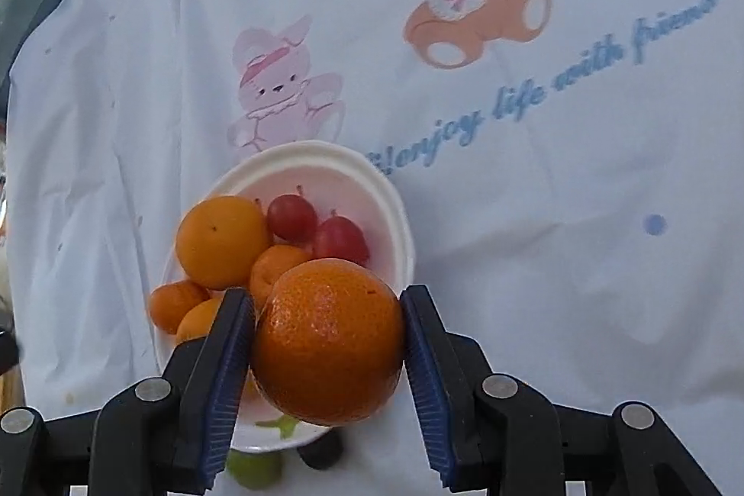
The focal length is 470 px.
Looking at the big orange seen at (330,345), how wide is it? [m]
approx. 0.036 meters
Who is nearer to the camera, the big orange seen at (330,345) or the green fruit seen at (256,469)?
the big orange
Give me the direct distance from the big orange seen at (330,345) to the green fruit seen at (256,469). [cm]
approx. 18.3 centimeters
